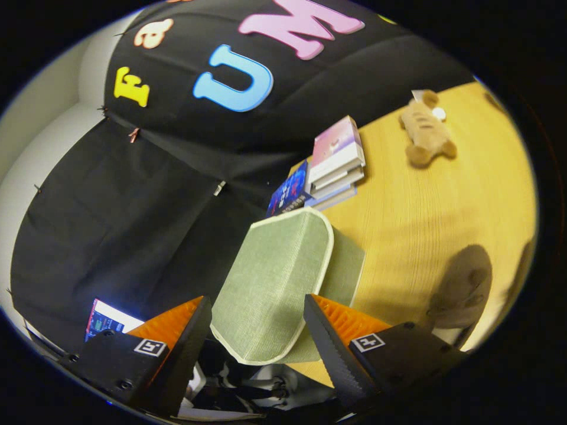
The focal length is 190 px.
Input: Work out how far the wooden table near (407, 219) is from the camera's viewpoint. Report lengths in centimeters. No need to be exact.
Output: Roughly 32 centimeters from the viewpoint.
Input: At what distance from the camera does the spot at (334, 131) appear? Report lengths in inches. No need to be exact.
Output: About 23 inches.
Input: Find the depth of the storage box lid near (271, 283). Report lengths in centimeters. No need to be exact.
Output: Maybe 25 centimeters.
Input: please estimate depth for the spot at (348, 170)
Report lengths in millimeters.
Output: Its depth is about 439 millimeters.
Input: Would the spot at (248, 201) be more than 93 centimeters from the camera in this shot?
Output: yes
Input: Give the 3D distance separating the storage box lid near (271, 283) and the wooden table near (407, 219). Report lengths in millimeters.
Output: Best guess: 278 millimeters.
